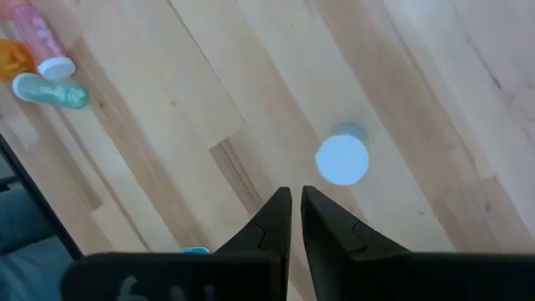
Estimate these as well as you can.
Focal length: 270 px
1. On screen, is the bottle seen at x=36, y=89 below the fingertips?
No.
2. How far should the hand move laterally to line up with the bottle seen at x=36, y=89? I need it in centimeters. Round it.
It comes to 23 cm left.
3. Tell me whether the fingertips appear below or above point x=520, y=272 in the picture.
In the picture, the fingertips are above point x=520, y=272.
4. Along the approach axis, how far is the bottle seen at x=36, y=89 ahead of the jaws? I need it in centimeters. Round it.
About 16 cm, forward only.
